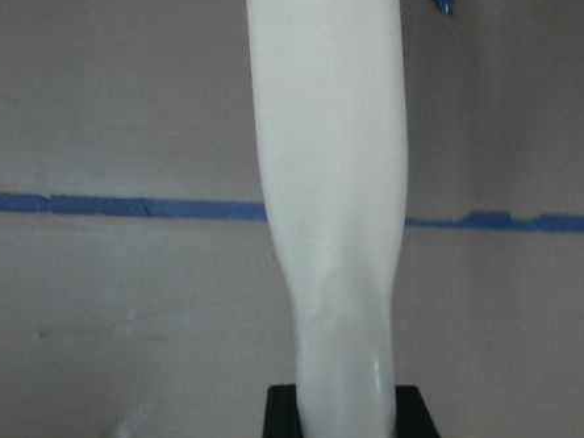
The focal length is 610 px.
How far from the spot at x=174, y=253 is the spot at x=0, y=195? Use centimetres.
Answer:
9.6 cm
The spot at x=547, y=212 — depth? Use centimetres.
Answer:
I'd say 32.5 cm.
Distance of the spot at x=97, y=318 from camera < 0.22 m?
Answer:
no
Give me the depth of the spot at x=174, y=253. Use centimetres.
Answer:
Somewhere near 33.0 cm.
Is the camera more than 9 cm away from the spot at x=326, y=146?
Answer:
yes
